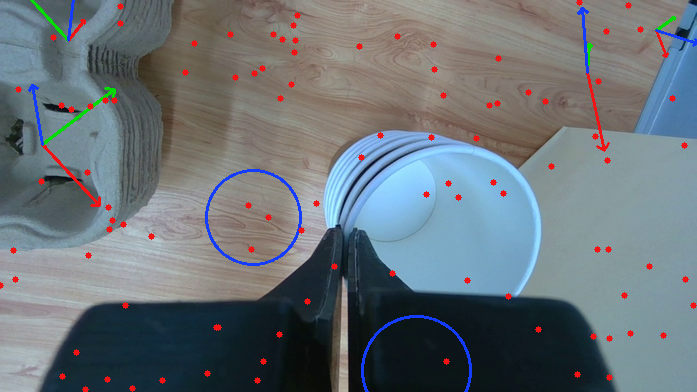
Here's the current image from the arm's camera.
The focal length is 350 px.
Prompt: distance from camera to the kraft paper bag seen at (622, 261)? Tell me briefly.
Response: Depth: 19.2 cm.

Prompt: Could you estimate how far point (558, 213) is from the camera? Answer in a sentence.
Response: It's 25.4 cm away.

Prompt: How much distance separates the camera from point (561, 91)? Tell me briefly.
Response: Roughly 32.0 cm from the viewpoint.

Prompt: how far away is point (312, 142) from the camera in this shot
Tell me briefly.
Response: 30.0 cm or so.

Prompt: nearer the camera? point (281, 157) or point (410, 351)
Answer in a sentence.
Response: That's point (410, 351).

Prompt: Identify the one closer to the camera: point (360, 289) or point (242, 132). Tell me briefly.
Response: Looks like point (360, 289).

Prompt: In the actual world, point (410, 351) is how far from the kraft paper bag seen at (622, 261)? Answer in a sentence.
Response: That's roughly 22.0 cm.

